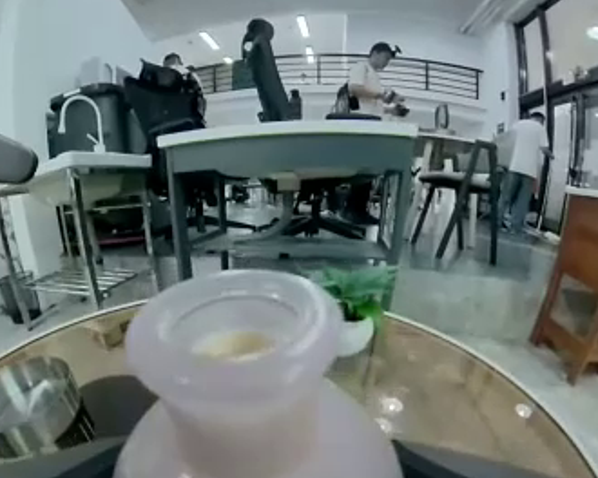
**Question:** Give me the range from the camera to the frosted pale container @ (250, 471). Reply in plain English.
**Answer:** That's 0.04m.

**Question:** Tell which is farther away: the point at (153, 86) or the point at (22, 328). Reply in plain English.
**Answer:** The point at (153, 86) is more distant.

**Question:** I'm wondering how far the point at (153, 86) is from the frosted pale container @ (250, 471). Reply in plain English.
**Answer:** ~1.98m

